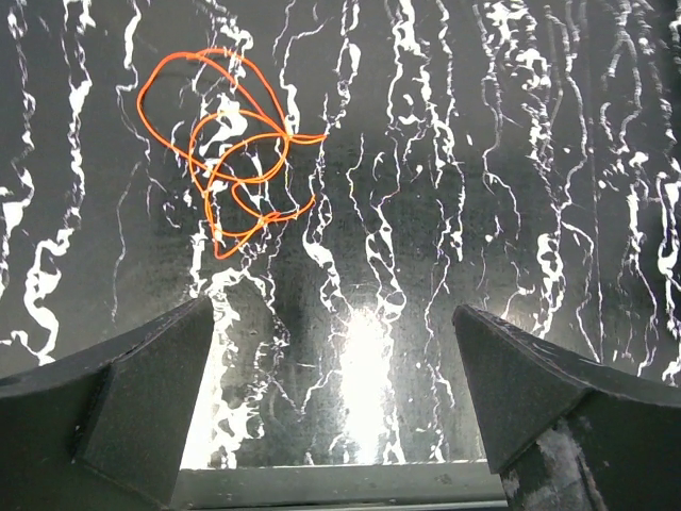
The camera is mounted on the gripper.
Which is nearest the camera out of the point at (87, 414) and the point at (171, 192)?

the point at (87, 414)

At what distance from the camera does the point at (115, 54) appear? Roughly is fine.

0.35 metres

depth from camera for the point at (45, 245)
Roughly is fine.

0.33 metres

For this image, determine the depth of the point at (281, 180). Roughly is fine.

0.36 metres

Where along the depth axis is the point at (474, 162), counting from the camera? Roughly is fine.

0.39 metres

Determine whether the point at (304, 468) is positioned at a distance of less than 0.2 metres from the camera.

no

